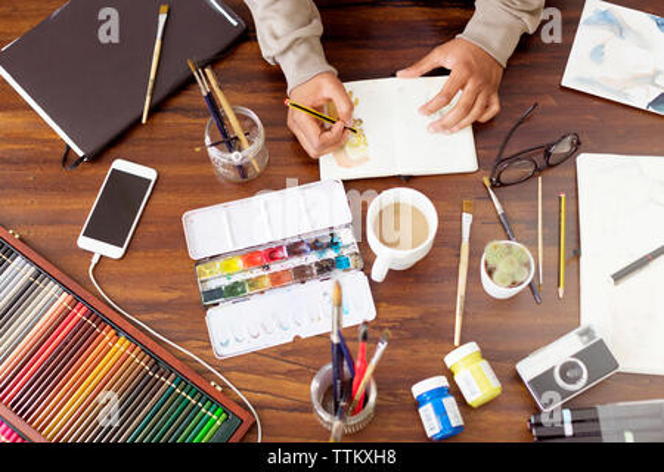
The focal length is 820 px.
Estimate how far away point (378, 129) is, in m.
1.131
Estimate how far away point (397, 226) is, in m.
1.042
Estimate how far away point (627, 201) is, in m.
1.100
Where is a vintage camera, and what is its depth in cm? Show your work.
Position in the image: (567, 368)
Edges: (528, 387), (607, 347)
Size in the image = sqrt((607 - 528)^2 + (387 - 347)^2) = 89 px
Physical size: about 10.9 cm
Depth = focal length * physical size / size in the image = 820 * 10.9 / 89 = 100.4 cm
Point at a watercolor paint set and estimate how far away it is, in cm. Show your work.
Position in the image: (276, 266)
Edges: (201, 294), (356, 239)
Size in the image = sqrt((356 - 201)^2 + (294 - 239)^2) = 164 px
Physical size: about 21.7 cm
Depth = focal length * physical size / size in the image = 820 * 21.7 / 164 = 108.5 cm
